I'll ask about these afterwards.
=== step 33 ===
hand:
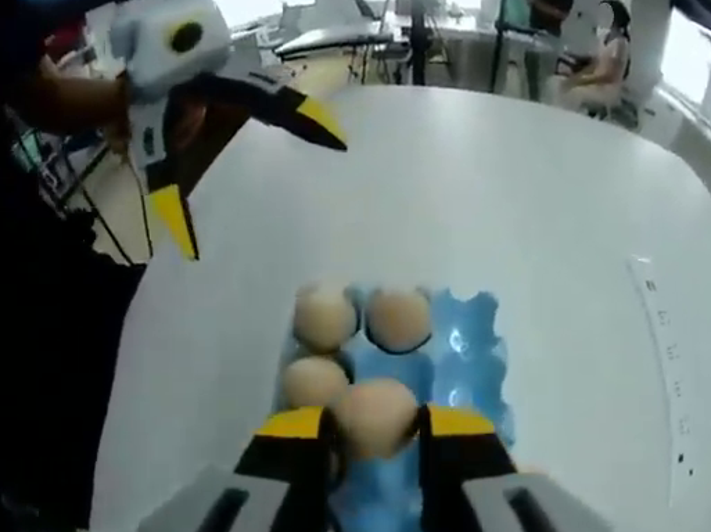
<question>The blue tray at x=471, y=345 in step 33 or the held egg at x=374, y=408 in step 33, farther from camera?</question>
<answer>The blue tray</answer>
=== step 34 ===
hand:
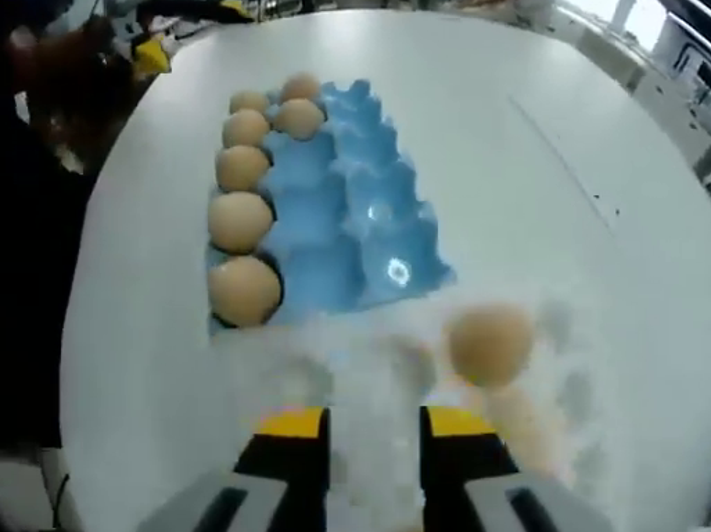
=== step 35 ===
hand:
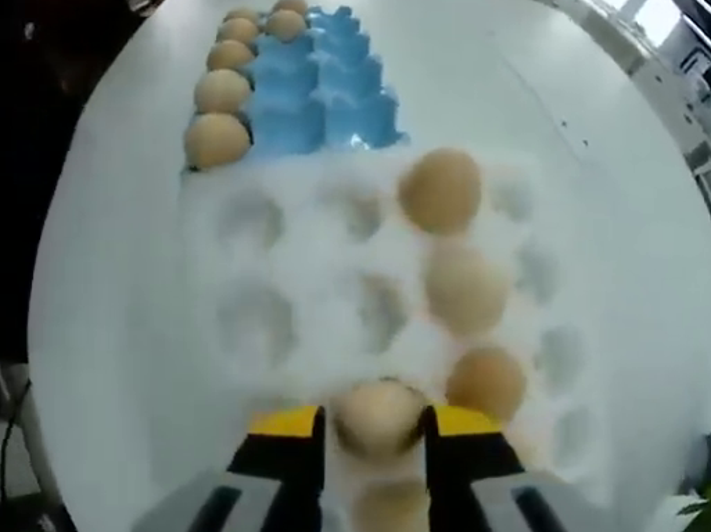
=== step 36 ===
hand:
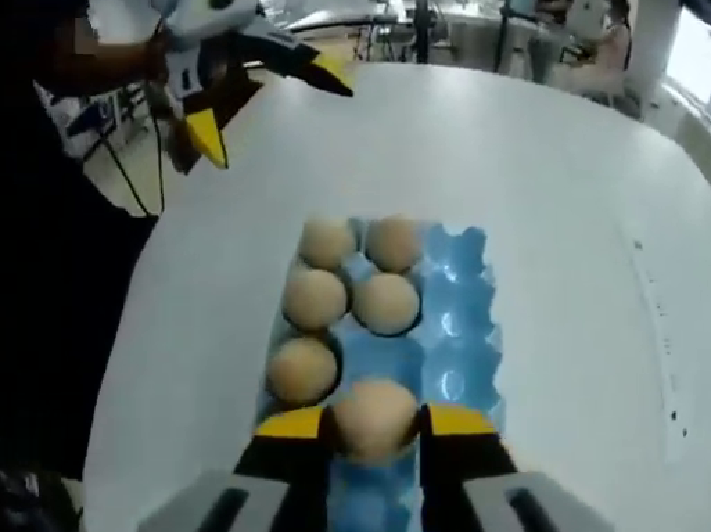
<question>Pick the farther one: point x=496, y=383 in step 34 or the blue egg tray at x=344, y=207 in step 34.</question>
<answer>The blue egg tray at x=344, y=207 in step 34</answer>
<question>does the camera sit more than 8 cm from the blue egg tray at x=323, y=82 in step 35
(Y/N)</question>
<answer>Y</answer>
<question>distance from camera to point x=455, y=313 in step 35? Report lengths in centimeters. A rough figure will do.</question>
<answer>Roughly 13 cm</answer>
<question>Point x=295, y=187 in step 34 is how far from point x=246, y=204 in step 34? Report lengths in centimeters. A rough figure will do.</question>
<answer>Roughly 4 cm</answer>
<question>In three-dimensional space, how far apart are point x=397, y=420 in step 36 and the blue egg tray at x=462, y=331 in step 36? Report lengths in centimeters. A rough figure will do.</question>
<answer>Roughly 10 cm</answer>
